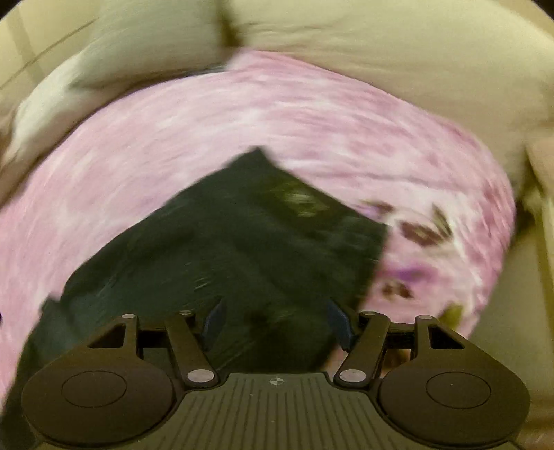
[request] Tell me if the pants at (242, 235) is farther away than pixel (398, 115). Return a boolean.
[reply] false
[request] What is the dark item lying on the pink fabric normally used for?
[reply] Wearing as clothing
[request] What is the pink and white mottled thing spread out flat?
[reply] A fabric cover, like a bedspread
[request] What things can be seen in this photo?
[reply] Dark garment, pink mottled fabric, pale cushions, black gripper fingers
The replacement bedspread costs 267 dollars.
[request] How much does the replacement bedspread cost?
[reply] The replacement bedspread costs 267 dollars.
